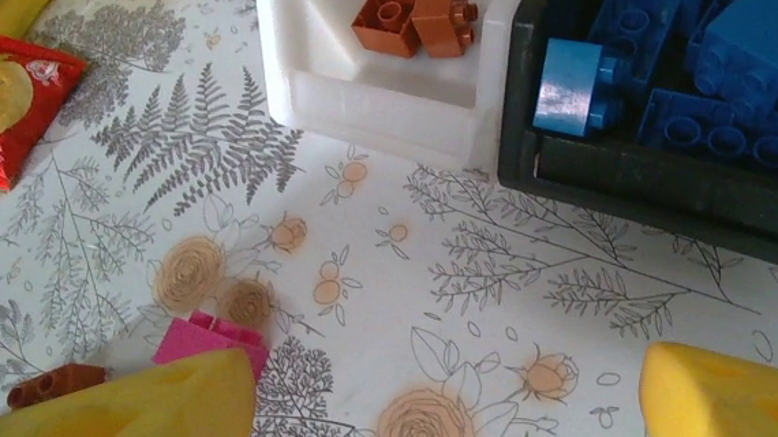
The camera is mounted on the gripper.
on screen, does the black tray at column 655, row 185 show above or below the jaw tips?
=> Above.
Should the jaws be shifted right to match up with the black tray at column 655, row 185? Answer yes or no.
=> Yes.
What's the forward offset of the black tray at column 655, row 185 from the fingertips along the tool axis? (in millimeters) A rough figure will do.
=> 96 mm.
